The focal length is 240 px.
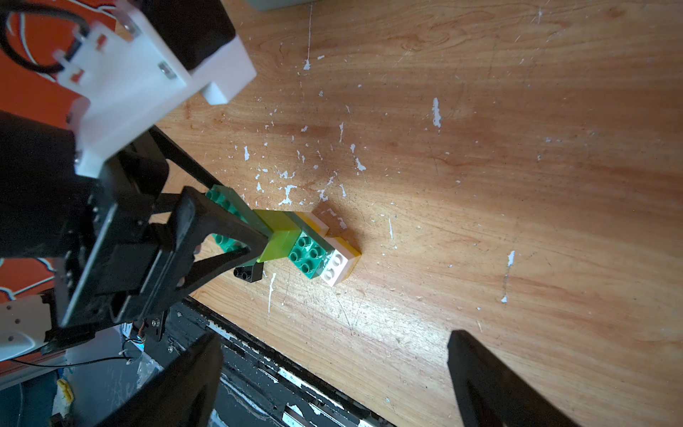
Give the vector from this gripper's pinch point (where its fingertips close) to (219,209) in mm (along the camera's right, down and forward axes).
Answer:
(-72, -50, 54)

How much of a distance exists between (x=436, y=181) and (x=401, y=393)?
198 millimetres

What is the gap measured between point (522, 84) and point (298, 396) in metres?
0.387

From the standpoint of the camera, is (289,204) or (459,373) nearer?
(459,373)

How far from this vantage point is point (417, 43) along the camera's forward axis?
24.5 centimetres

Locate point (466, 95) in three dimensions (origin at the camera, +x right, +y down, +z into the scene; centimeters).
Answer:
(12.4, -9.8, 22.3)

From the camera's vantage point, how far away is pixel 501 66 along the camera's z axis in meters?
0.212

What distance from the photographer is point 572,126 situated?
0.189 m

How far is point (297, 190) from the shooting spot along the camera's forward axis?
0.999ft

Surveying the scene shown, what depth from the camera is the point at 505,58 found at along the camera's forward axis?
0.691ft

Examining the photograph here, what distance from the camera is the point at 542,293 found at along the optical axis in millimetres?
192

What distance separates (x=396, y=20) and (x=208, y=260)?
0.934 feet

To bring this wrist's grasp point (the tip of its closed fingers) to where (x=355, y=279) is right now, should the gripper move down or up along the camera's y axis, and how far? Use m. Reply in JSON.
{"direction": "down", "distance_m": 0.022}

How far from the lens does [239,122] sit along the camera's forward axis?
0.357m

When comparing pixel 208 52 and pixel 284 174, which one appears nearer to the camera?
pixel 208 52

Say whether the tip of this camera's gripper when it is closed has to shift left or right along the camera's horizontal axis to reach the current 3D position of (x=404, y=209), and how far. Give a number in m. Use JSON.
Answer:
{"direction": "right", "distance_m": 0.071}

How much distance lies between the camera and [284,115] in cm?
31.9

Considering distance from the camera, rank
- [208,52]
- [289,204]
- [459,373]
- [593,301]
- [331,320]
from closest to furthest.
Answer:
1. [459,373]
2. [208,52]
3. [593,301]
4. [331,320]
5. [289,204]

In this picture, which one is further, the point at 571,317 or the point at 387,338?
the point at 387,338

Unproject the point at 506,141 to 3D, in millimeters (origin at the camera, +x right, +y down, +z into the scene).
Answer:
(149, -54, 208)

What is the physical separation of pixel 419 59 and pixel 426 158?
9.6cm

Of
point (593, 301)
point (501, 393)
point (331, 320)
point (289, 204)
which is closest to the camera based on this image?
point (501, 393)

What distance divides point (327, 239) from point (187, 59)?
0.179 meters

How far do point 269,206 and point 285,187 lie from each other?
0.035 m

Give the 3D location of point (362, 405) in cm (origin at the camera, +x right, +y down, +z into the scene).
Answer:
(3.1, 20.1, 26.2)

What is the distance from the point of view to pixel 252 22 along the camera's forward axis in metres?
0.354

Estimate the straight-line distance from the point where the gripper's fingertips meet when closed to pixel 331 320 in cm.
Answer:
19.3
